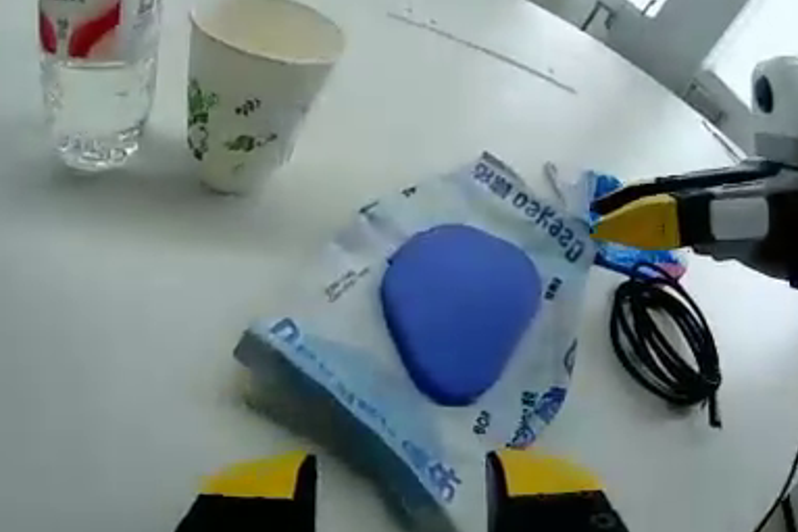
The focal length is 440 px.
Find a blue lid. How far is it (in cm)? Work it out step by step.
Position in the image: (461, 288)
Endpoints: (386, 273), (515, 346)
Size in pixels = sqrt((515 - 386)^2 + (346 - 273)^2) = 148 px
Physical size: about 6.9 cm
Distance = focal length * physical size / size in pixels = 440 * 6.9 / 148 = 20.5 cm
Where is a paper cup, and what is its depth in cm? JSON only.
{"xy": [257, 90], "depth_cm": 15.1}
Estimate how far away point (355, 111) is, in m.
0.284
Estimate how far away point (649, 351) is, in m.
0.247
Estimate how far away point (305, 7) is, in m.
0.177
